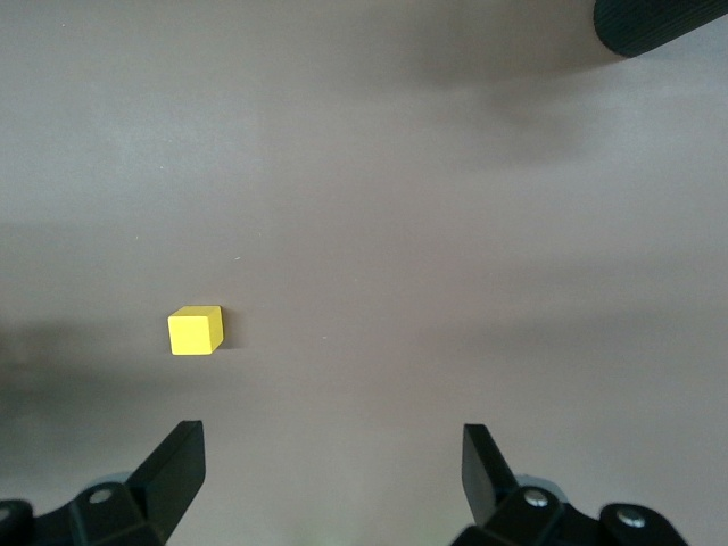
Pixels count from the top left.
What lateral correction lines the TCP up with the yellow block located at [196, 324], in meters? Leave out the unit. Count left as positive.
+0.191
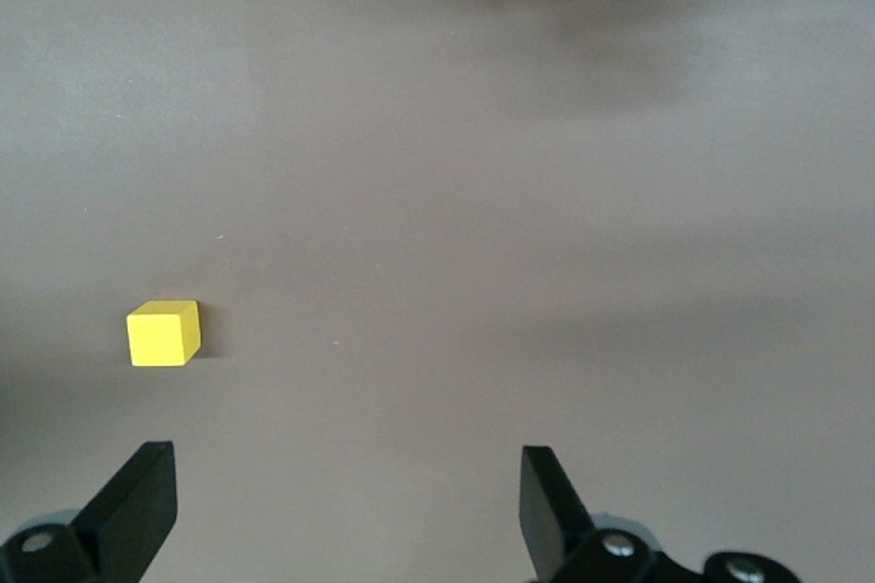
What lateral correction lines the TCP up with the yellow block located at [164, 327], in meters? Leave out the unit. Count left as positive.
+0.190
